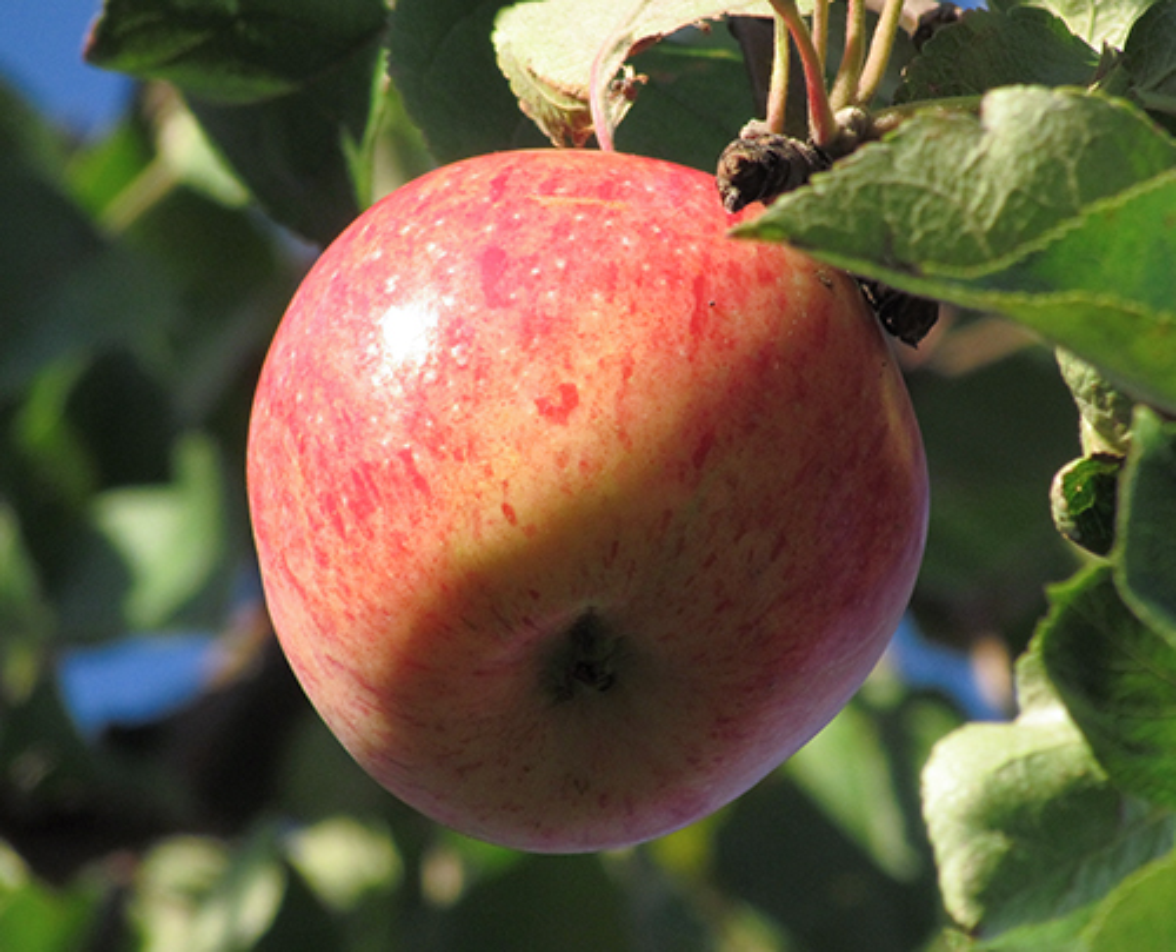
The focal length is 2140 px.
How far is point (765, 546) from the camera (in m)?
0.221
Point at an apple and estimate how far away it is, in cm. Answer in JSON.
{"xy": [577, 494], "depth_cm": 21.5}
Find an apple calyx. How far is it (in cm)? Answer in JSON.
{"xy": [584, 659], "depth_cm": 24.0}
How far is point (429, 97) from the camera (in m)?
0.293
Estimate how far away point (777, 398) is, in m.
0.219
